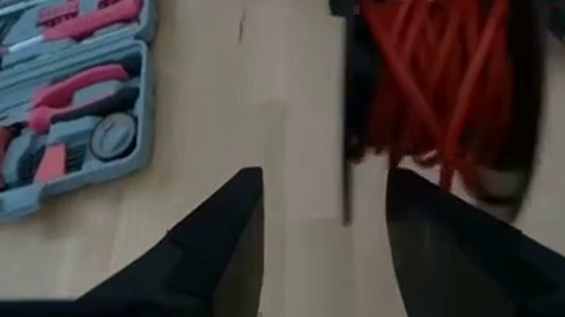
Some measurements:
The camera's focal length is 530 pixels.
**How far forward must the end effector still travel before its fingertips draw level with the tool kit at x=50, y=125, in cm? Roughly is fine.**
About 31 cm

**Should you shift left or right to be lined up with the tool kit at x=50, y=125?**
Left

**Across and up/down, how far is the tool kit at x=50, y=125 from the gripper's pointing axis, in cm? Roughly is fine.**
Left by 20 cm / down by 11 cm

